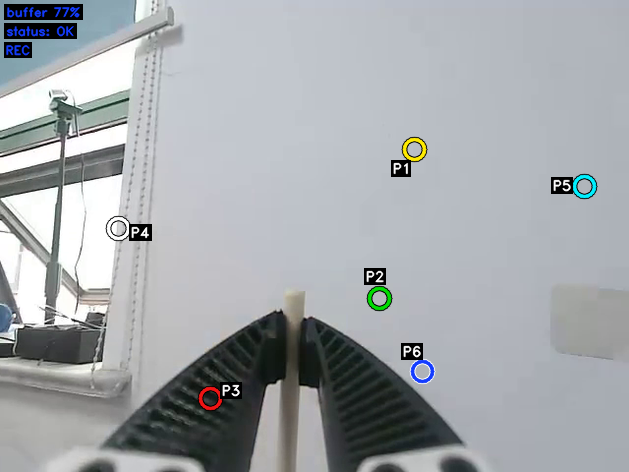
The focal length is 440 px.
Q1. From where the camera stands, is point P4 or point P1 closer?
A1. point P1

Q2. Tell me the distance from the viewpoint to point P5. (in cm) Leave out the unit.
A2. 38.0

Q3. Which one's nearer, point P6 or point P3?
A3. point P3

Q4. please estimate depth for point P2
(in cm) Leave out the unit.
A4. 46.5

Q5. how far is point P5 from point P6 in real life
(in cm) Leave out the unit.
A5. 22.4

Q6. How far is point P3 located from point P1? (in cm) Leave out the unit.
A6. 40.9

